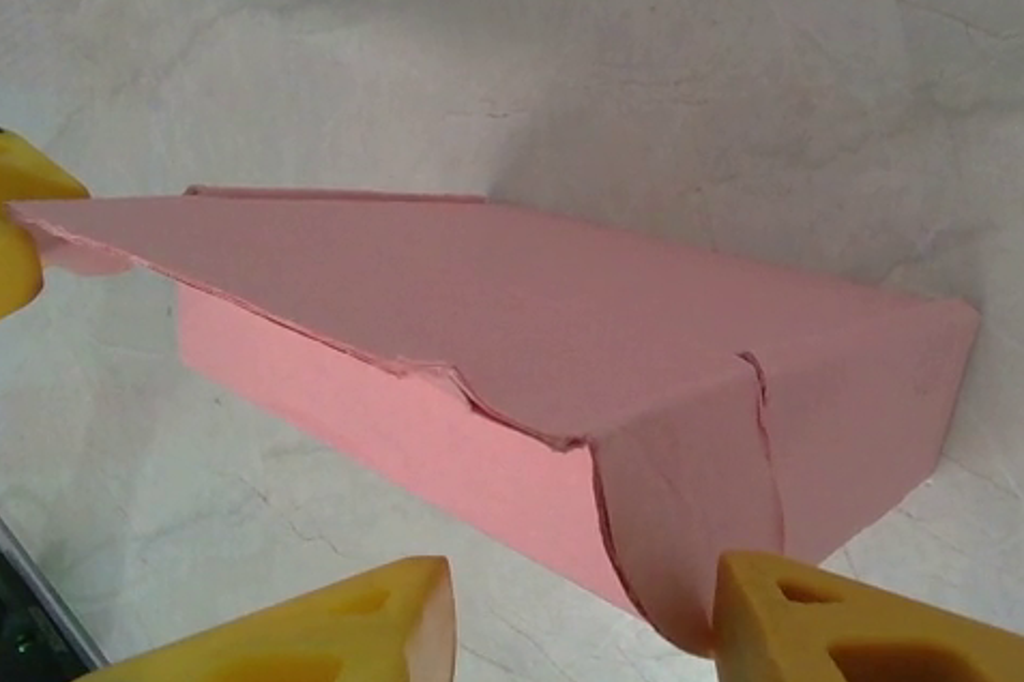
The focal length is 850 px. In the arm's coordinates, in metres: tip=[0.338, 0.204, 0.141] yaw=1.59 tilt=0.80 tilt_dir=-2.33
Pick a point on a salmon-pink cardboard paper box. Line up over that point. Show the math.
Salmon-pink cardboard paper box: pixel (636, 408)
Where the gripper would land: (580, 601)
Error right in the picture ≈ 0.006 m
Error up in the picture ≈ 0.022 m
Picture right, in the arm's axes = (cos(yaw), sin(yaw)) = (cos(1.59), sin(1.59)) = (-0.019, 1.000)
Picture up, in the arm's axes = (-sin(yaw), cos(yaw)) = (-1.000, -0.019)
Move = error right · picture right + error up · picture up = 0.006 · (-0.019, 1.000) + 0.022 · (-1.000, -0.019) = (-0.022, 0.006) m
Goal = tip + move = (0.338, 0.204) + (-0.022, 0.006) = (0.316, 0.210) m
Distance to move = √((-0.022)² + 0.006²) = 0.023 m
Lined up before moving (within 0.02 m)? 0.023 ≥ 0.02, so no
